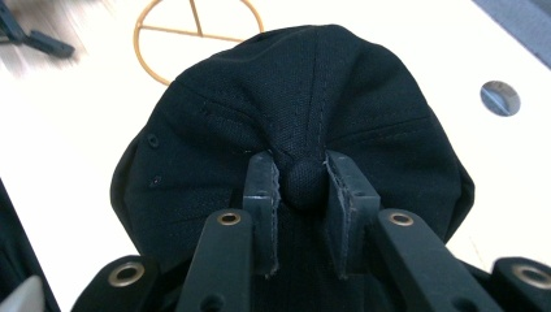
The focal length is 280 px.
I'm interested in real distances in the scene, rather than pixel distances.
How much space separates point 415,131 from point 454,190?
34mm

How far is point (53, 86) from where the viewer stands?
31.8 cm

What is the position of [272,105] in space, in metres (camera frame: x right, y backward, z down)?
(-0.001, -0.105, -0.018)

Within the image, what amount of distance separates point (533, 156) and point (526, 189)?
0.139 feet

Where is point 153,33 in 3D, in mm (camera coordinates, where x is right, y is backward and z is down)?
(-149, -347, -151)

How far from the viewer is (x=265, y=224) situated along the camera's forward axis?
0.077 meters

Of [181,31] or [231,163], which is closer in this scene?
[231,163]

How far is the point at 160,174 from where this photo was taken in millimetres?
130

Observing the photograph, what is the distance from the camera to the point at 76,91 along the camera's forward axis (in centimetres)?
31.8

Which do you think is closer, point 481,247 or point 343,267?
point 343,267

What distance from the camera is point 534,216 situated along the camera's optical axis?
299 millimetres

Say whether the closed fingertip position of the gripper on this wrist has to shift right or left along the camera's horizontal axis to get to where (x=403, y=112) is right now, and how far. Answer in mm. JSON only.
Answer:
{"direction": "right", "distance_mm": 47}

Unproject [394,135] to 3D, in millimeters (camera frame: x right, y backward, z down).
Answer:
(50, -118, -8)

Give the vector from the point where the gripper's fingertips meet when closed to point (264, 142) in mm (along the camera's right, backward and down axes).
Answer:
(-13, 2, -12)

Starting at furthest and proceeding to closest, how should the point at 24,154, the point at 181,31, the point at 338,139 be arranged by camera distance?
the point at 181,31
the point at 24,154
the point at 338,139

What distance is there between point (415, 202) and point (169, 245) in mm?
102

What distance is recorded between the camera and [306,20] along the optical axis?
0.365 m

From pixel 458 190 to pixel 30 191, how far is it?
1.190 feet

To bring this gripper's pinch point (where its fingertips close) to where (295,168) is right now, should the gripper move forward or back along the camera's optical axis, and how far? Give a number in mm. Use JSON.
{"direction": "back", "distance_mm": 17}

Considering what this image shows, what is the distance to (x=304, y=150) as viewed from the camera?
0.098m

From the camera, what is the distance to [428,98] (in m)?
0.338

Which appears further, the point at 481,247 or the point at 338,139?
the point at 481,247

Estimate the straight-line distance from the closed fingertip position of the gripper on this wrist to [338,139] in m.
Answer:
0.022

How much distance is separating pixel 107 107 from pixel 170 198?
0.249 metres

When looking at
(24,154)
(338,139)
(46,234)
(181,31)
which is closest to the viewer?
(338,139)

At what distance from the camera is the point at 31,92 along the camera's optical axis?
31.4 centimetres

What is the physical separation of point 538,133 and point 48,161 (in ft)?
1.796
